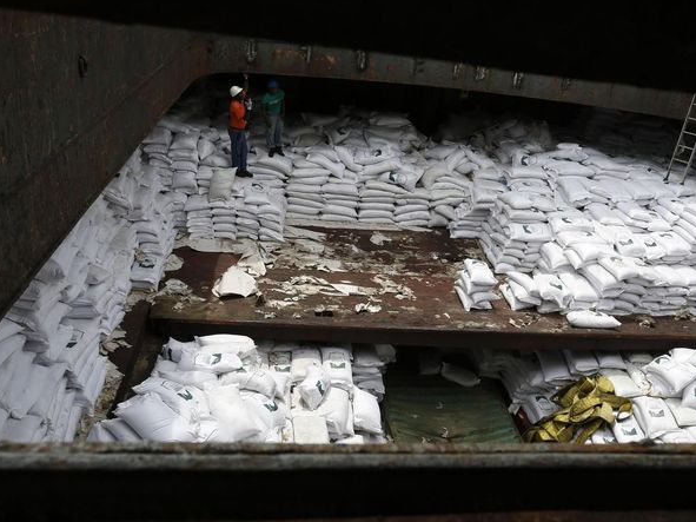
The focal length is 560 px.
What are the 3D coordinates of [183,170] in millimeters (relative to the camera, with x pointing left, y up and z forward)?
(2011, 1107, 6862)

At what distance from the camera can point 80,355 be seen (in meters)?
4.16

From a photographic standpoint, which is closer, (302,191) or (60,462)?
(60,462)

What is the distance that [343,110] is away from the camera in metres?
8.78

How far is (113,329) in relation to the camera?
4.94 m

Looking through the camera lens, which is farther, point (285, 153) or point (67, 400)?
point (285, 153)

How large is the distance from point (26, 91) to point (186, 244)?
444 cm

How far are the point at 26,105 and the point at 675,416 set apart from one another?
19.9 ft

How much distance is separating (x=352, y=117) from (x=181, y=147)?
2.95m

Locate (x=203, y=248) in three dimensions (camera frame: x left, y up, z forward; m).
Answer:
(1.73, 0.15, 6.70)

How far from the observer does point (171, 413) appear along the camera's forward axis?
4.16 m

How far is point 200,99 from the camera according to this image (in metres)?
8.15

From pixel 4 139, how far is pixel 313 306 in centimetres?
389

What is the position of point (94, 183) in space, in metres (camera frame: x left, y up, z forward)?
(1.45, 0.45, 3.23)

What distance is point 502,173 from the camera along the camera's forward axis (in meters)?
7.87

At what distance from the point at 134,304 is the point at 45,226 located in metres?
2.89

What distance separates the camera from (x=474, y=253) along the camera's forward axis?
24.1 feet

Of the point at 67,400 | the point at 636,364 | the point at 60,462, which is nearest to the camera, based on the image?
the point at 60,462

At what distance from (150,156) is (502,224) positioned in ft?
14.3

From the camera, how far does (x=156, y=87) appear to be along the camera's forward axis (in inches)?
173

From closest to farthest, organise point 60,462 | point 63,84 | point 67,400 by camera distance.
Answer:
point 60,462 < point 63,84 < point 67,400

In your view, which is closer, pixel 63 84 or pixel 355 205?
pixel 63 84

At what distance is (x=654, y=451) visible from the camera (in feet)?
4.26
